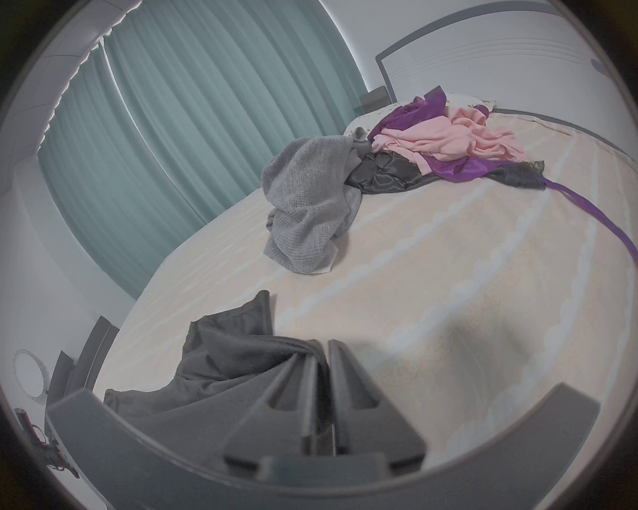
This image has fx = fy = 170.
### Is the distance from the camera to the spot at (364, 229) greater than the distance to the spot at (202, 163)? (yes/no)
No

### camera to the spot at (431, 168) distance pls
I'd estimate 22.3cm.

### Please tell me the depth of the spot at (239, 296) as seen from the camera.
I'd say 23.0cm.

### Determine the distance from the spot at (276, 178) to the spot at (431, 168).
roughly 24.1cm

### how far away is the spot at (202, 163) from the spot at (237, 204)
Roughly 58.8cm in a straight line.

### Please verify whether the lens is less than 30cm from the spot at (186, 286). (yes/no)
No

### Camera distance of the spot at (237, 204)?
Its depth is about 94.3cm.

